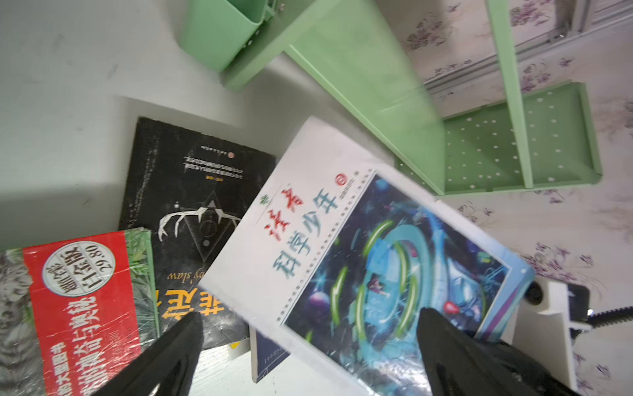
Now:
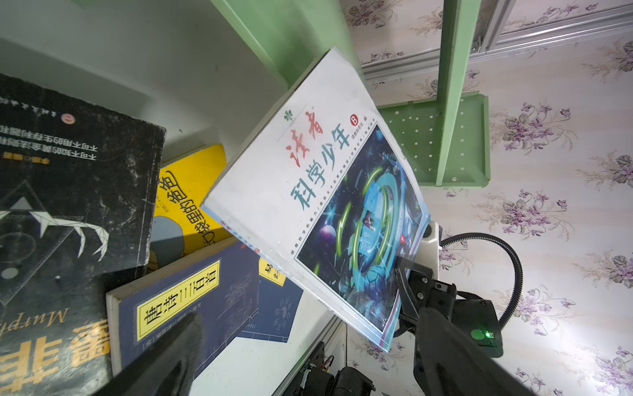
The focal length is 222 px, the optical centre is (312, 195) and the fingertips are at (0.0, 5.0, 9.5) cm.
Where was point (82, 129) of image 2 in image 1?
[236, 160]
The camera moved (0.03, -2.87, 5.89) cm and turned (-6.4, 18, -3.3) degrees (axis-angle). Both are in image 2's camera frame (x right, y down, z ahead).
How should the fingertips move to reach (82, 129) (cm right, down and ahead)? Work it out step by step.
In image 1: (236, 160)
Lens distortion: small
With the camera's turn undone = (236, 160) rotated by (6.4, -18, 3.3) degrees = (145, 117)
Shift in x = 145 − 82 = 63 px
Pixels from centre = 145 − 312 = -167 px
Depth = (focal length × move right − pixels from centre × move ahead) ÷ shift = (222 × 0.03 − (-167) × 5.89) ÷ 63 = (6.66 − (-983.63)) ÷ 63 = 990.29 ÷ 63 = 15.7 cm
Right of the camera ≈ -16.3 cm
Down from the camera ≈ -4.4 cm
From the fingertips = (right, down, depth) − fingertips = (-16.3, -4.4, 15.7) − (0.0, 5.0, 9.5) = (-16.3, -9.4, 6.2) cm
Between the fingers? no
